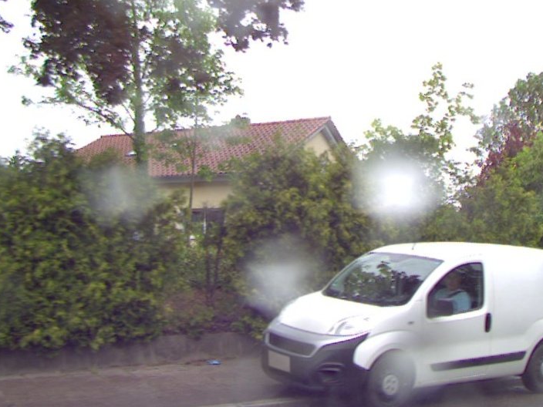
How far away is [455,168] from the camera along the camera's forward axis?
13.9m

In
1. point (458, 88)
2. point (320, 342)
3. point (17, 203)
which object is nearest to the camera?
point (320, 342)

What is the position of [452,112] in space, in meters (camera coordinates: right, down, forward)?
(3.85, -1.85, 16.32)

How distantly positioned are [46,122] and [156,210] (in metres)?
1.71

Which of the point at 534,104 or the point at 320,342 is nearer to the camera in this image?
the point at 320,342

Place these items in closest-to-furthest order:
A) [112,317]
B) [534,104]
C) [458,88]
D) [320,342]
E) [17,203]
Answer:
[320,342] < [17,203] < [112,317] < [458,88] < [534,104]

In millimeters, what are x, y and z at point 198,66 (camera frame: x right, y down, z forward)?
(-969, -1740, 10194)

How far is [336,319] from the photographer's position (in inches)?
316

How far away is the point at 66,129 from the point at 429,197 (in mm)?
6618

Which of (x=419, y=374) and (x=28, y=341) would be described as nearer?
(x=419, y=374)

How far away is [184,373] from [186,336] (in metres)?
1.18

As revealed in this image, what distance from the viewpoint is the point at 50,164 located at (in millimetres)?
9326

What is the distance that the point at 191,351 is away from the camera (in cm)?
1034

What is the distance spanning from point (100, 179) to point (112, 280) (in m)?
1.23

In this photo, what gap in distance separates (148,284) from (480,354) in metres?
4.26

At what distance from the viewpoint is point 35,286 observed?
29.6 feet

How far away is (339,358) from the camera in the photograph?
7.61 meters

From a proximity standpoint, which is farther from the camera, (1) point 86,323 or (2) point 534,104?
(2) point 534,104

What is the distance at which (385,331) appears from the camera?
7.81m

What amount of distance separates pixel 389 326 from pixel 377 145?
7.04 m

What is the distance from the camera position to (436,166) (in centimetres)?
1401

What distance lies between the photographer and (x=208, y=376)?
8.99 meters

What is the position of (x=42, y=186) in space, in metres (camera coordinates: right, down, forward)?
(-2.72, -0.19, 9.07)
